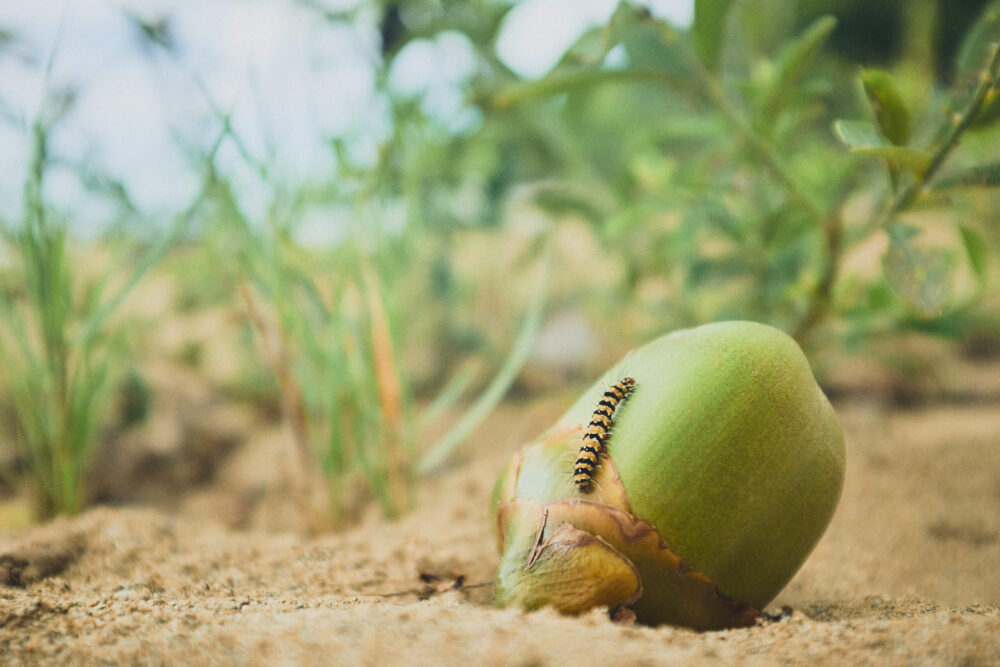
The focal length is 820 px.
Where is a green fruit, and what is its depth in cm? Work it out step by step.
Pixel: (679, 484)
Opposite edges: (499, 592), (826, 400)
Apparent span = √((826 - 499)² + (592 - 400)²) = 379 px
Actual span ≈ 11.3 cm
Distance = focal length · actual span / apparent span = 820 · 11.3 / 379 = 24.4 cm
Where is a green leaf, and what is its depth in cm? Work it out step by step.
Pixel: (916, 270)
Opposite edges: (891, 223), (939, 313)
Apparent span = √((939 - 891)² + (313 - 223)²) = 102 px
Actual span ≈ 3.7 cm
Distance = focal length · actual span / apparent span = 820 · 3.7 / 102 = 29.7 cm
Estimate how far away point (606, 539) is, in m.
0.237
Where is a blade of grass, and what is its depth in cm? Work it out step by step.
Pixel: (497, 380)
Opposite edges: (425, 474), (547, 240)
Apparent span = √((547 - 425)² + (474 - 240)²) = 264 px
Actual span ≈ 13.8 cm
Distance = focal length · actual span / apparent span = 820 · 13.8 / 264 = 42.9 cm
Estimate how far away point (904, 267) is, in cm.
30.1
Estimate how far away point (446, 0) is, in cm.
48.8
